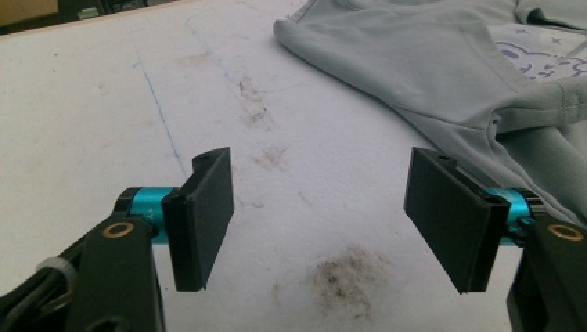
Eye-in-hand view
<question>How far away from the viewer does the folded shirt at (443, 76) sit? Round it.</question>
<answer>The depth is 19 centimetres.</answer>
<question>Need the camera-distance difference: the spot at pixel (558, 105) minus the spot at pixel (391, 307). Round it.</question>
<answer>Close to 3 centimetres.</answer>
<question>Which of these two is further from the camera: the spot at pixel (303, 316), the spot at pixel (53, 158)?</question>
<answer>It's the spot at pixel (53, 158).</answer>
<question>Tell me the distance from the camera to the spot at pixel (517, 208). Round it.</question>
<answer>Approximately 7 centimetres.</answer>
<question>Let me know whether the spot at pixel (182, 105) is farther from the camera than 10 centimetres.</question>
<answer>Yes</answer>
<question>How far off is the spot at pixel (496, 54) from whoever took this picture? Round it.</question>
<answer>I'd say 21 centimetres.</answer>
<question>How long would a straight line from the spot at pixel (391, 307) to the folded shirt at (443, 76) be? Round it.</question>
<answer>~15 centimetres</answer>
